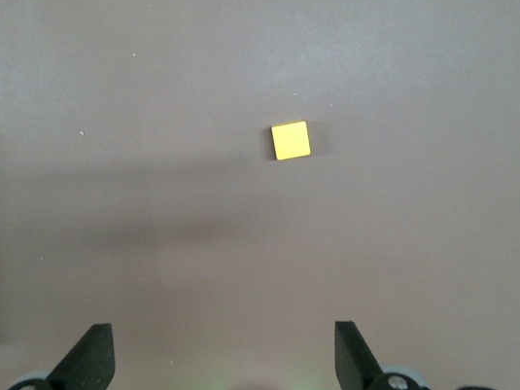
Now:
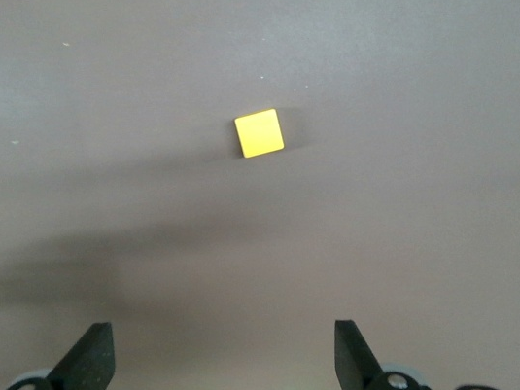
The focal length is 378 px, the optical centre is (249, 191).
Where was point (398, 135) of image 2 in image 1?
[405, 150]
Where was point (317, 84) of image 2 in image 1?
[340, 103]
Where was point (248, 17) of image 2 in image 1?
[287, 45]
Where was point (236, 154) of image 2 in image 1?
[269, 156]
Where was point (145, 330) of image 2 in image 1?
[175, 304]
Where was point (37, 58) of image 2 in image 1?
[108, 65]
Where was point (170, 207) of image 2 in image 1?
[208, 198]
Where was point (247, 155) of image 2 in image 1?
[279, 158]
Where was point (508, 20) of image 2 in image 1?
[501, 62]
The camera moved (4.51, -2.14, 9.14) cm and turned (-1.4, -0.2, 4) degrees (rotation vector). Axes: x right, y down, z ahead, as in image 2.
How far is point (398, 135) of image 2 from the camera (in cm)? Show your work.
In image 1: (405, 150)
Lens distortion: small
Corrected for the turn = (405, 150) rotated by (1.4, 0.2, -4) degrees = (403, 130)
Disparity in x = 403 − 398 = 5 px, too small to triangulate
Depth by eye ≈ 49.4 cm
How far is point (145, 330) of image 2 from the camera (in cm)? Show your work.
In image 1: (175, 304)
Lens distortion: small
Corrected for the turn = (175, 304) rotated by (1.4, 0.2, -4) degrees = (185, 299)
Disparity in x = 185 − 145 = 40 px
Pixels from centre = 185 − 249 = -64 px
Depth = (focal length × move right − pixels from centre × move ahead) ÷ disparity = (378 × 4.51 − (-64) × 9.14) ÷ 40 = (1704.78 − (-584.96)) ÷ 40 = 2289.74 ÷ 40 = 57.2 cm
